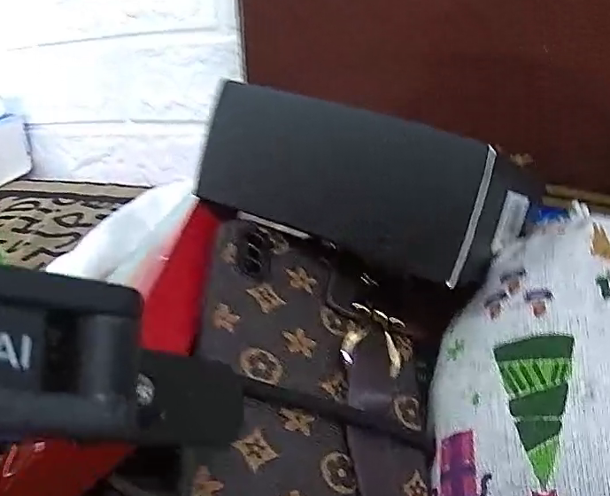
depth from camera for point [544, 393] Approximately 168 mm.
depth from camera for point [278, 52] Approximately 459 mm.
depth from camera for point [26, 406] Approximately 65 mm.
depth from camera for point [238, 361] Approximately 179 mm.
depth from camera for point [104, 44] Approximately 525 mm.
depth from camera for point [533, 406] Approximately 167 mm.
